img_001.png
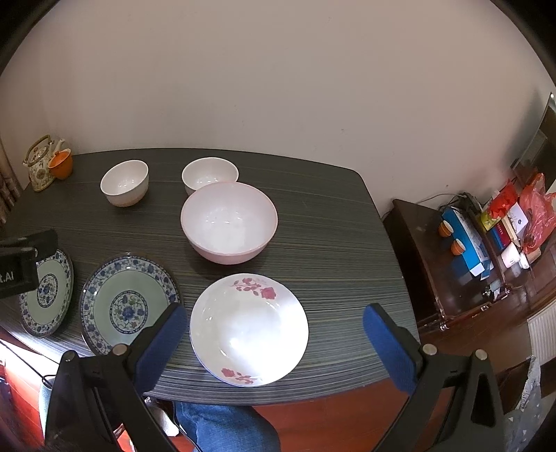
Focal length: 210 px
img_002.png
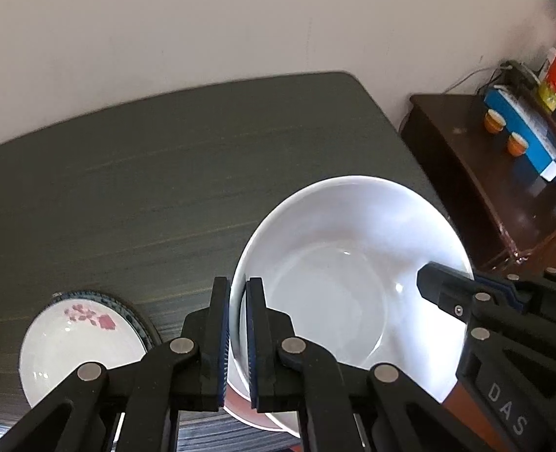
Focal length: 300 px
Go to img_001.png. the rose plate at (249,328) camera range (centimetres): 29.8
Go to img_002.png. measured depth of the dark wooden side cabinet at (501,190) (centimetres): 56.0
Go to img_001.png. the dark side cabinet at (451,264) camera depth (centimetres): 58.9
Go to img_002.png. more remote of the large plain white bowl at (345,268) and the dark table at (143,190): dark table
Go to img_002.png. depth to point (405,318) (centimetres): 15.5
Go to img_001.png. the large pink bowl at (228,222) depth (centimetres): 38.8
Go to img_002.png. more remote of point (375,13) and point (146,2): point (375,13)
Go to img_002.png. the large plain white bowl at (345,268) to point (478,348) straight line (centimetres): 9.2
